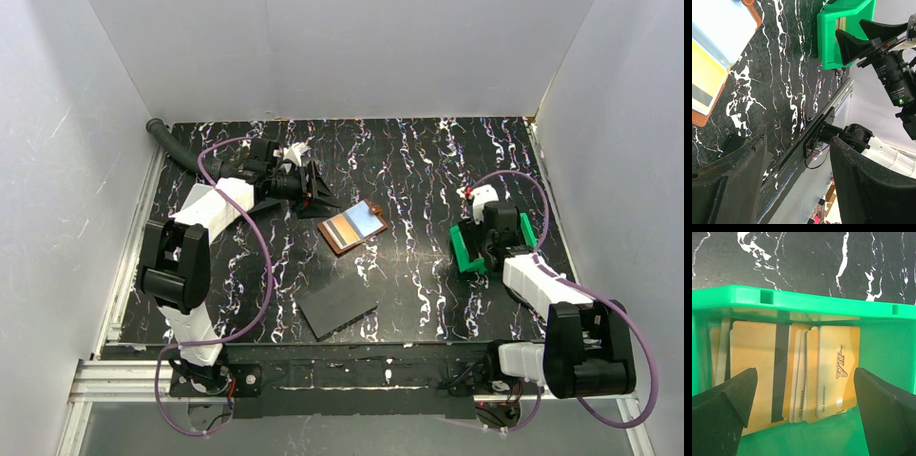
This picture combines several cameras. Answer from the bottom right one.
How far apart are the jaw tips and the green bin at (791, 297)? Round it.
The gap is 6 centimetres.
